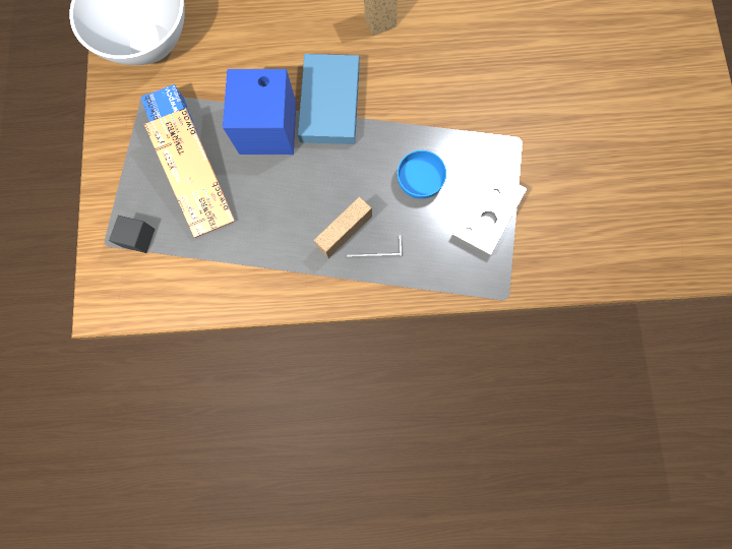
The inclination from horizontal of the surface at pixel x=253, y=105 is 0°.
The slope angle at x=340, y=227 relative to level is 1°.
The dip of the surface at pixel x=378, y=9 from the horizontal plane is 90°.
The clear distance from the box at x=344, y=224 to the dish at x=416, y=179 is 4.7 cm.
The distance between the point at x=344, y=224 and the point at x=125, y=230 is 25.1 cm.
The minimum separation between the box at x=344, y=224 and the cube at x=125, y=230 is 19.9 cm.
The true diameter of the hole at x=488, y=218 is 1.9 cm.
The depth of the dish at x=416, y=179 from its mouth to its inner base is 1.4 cm.
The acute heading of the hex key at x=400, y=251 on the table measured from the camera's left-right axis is 2°.
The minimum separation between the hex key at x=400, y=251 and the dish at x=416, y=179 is 4.9 cm.
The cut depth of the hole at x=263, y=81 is 1.2 cm.
